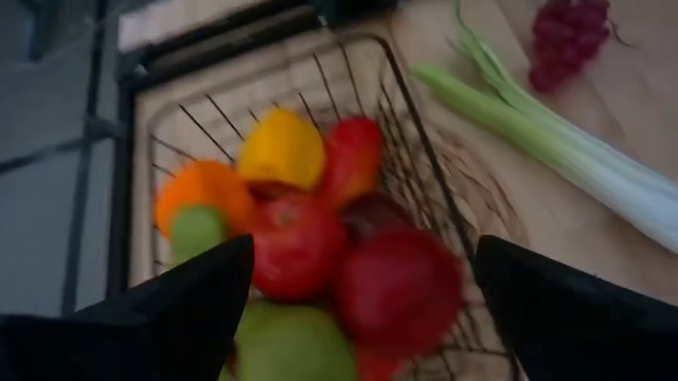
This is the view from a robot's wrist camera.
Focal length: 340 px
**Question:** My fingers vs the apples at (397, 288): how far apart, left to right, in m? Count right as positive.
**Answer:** 0.021

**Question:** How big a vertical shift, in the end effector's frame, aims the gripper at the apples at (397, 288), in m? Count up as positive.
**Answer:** -0.058

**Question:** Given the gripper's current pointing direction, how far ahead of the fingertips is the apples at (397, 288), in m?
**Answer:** 0.063

